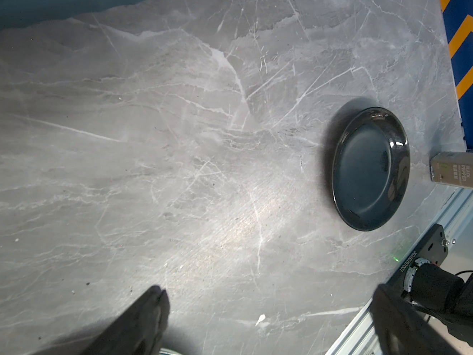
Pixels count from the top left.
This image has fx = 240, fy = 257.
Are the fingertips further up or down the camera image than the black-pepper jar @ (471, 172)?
down

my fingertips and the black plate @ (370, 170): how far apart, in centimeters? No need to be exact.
28

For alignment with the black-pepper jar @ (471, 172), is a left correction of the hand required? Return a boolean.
false

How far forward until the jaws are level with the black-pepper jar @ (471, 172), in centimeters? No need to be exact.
25

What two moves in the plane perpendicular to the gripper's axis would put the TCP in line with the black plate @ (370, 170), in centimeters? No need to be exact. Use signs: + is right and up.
[14, -7]

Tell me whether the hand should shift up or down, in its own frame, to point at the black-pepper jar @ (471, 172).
down

